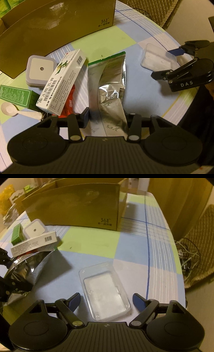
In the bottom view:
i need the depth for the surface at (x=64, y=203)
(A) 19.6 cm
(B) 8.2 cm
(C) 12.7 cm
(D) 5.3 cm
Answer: A
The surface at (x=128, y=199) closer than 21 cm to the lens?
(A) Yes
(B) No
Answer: B
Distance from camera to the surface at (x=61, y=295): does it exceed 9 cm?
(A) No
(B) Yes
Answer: B
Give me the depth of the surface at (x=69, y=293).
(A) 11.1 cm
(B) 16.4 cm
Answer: B
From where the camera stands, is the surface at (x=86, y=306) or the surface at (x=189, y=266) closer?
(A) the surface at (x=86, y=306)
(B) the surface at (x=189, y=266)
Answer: A
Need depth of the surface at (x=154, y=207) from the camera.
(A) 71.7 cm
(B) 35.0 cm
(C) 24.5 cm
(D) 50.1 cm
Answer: B
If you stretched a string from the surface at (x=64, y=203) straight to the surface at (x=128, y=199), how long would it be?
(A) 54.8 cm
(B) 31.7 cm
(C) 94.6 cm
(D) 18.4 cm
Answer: B
